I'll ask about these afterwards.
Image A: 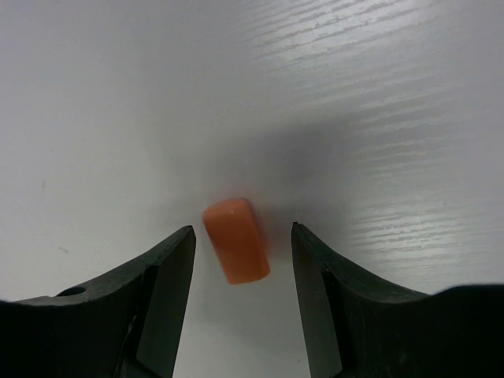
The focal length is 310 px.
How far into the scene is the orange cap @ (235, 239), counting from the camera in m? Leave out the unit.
0.152

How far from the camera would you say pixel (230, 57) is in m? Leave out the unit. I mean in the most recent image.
0.138

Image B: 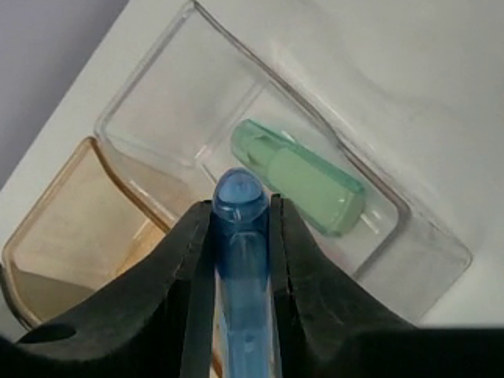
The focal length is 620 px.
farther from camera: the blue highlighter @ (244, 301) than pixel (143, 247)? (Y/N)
N.

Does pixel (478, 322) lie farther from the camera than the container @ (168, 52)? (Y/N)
N.

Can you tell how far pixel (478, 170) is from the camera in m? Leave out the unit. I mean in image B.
0.236

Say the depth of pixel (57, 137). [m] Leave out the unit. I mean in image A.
0.168

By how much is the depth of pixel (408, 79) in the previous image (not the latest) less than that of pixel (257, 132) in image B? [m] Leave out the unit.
0.171

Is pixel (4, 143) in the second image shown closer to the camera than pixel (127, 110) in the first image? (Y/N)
N.

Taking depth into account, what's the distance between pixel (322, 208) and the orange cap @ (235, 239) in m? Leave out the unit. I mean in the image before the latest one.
0.045

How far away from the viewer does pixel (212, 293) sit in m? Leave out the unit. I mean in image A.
0.178

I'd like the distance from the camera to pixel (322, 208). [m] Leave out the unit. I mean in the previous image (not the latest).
0.150

